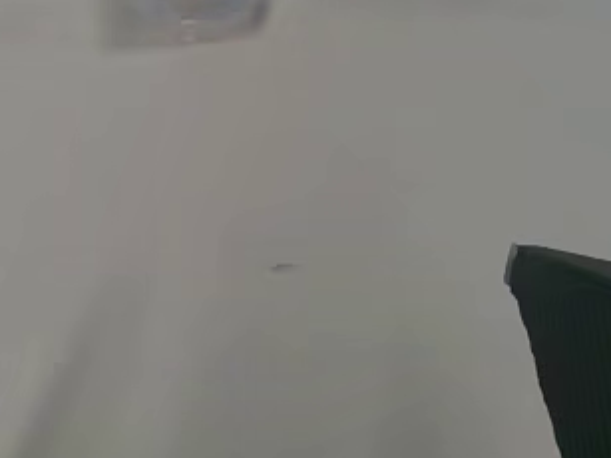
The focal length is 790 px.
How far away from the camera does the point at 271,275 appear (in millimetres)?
203

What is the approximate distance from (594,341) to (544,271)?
15 mm

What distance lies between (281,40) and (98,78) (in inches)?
2.60

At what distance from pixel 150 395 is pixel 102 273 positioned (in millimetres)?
41

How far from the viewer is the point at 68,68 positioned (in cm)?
26.9

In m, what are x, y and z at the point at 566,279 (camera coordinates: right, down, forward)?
(0.030, 0.006, 0.097)

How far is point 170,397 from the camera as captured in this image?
17.8 cm

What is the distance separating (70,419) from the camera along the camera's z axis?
0.568ft

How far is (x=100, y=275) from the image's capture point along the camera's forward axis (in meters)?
0.203

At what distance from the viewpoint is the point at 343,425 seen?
16.6 centimetres

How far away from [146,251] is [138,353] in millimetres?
33

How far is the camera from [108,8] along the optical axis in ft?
0.961

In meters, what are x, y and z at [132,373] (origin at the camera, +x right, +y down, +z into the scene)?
(-0.041, 0.034, 0.182)

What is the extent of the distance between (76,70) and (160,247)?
0.094 m

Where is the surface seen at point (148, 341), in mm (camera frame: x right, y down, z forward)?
(-38, 28, 189)

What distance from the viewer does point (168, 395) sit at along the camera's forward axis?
17.8cm

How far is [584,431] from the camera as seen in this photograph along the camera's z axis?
0.092 metres
